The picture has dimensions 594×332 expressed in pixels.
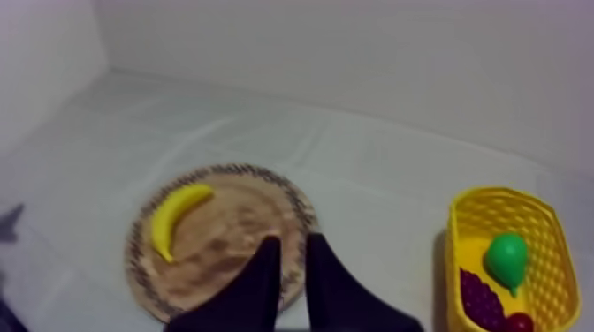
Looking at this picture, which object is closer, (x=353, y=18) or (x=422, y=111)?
(x=353, y=18)

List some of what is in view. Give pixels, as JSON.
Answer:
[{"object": "small red fruit", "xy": [520, 322]}]

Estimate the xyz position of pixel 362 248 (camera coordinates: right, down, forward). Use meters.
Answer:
(0.082, 0.119, 0.491)

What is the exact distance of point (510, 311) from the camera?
15.60 inches

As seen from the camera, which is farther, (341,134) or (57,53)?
(57,53)

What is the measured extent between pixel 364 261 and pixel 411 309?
9.9 centimetres

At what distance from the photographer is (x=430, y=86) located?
626 millimetres

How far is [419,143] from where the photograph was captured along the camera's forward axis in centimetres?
65.5

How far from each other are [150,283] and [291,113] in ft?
1.48

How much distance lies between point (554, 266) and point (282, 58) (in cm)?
64.0

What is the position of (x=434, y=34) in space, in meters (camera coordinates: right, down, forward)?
(0.230, -0.239, 0.557)

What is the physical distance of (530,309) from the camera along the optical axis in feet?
1.27

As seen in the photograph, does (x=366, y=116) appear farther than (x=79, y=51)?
No

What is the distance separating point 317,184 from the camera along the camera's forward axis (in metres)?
0.58

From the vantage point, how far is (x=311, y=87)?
0.73 metres

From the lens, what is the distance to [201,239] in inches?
19.99

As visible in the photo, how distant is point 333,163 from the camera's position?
619 mm

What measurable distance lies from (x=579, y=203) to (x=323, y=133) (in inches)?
21.62
